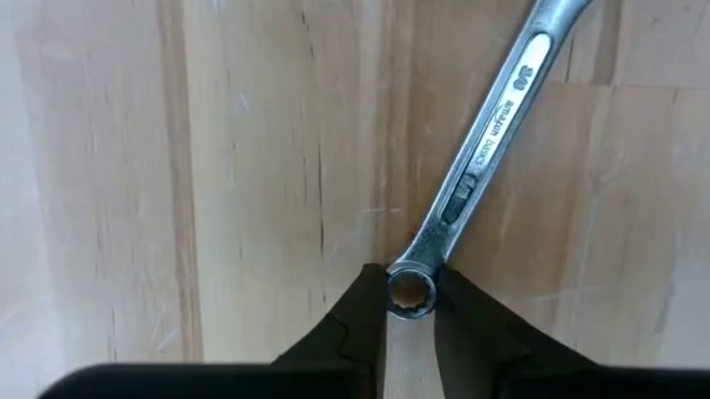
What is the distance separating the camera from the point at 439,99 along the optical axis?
8.2 centimetres

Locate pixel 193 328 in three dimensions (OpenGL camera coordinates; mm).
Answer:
(-40, -32, -100)

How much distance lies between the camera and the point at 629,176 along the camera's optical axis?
8.3cm

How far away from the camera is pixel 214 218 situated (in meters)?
0.092

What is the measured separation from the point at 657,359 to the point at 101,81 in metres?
0.143

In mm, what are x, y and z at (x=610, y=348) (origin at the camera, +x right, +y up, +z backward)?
(61, -36, -92)

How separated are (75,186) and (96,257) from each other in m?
0.017

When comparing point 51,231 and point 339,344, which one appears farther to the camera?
point 51,231

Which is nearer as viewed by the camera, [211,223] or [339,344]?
[339,344]

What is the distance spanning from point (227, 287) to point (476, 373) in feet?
0.195

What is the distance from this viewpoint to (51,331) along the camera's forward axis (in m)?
0.102

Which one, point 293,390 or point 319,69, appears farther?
point 319,69

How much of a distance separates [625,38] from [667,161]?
28mm

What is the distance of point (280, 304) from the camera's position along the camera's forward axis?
0.095 metres

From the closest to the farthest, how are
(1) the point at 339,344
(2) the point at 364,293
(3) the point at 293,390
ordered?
1. (3) the point at 293,390
2. (1) the point at 339,344
3. (2) the point at 364,293

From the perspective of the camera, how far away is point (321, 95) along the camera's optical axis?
83mm

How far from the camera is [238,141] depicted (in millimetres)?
89

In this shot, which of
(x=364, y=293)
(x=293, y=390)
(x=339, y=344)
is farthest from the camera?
(x=364, y=293)

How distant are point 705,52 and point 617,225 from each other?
0.038m

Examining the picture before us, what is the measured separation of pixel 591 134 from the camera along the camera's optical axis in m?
0.082

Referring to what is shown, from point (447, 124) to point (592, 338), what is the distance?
0.061 meters

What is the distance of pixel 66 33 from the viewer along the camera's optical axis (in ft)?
0.281

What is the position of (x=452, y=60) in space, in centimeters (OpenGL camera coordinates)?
(2.0, 2.8, -8.1)
